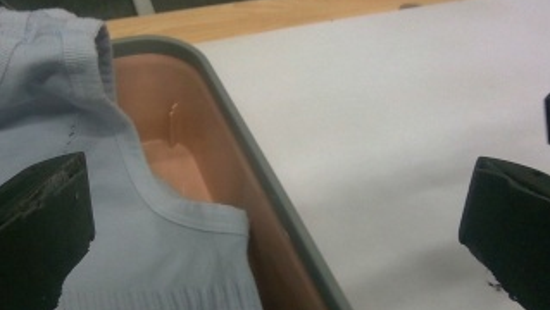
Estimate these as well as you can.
Find the pale blue knit garment. Give the pixel, then the depth in inches. (161, 266), 7.1 inches
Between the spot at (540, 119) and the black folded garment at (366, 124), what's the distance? Not visible
